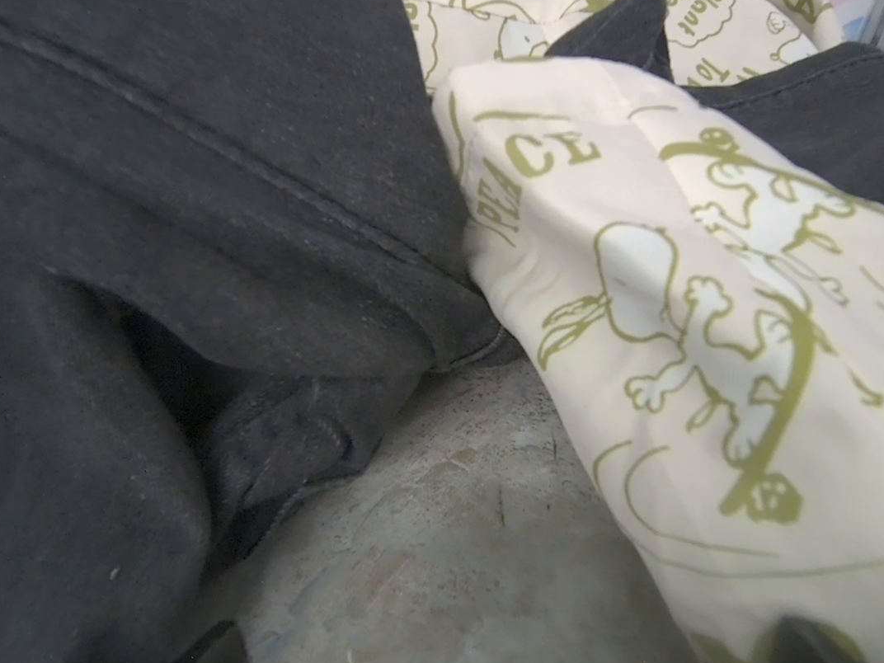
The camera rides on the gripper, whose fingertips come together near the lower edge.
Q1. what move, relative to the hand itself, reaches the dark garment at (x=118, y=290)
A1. Left: 2.8 inches / up: 1.9 inches / forward: 1.3 inches.

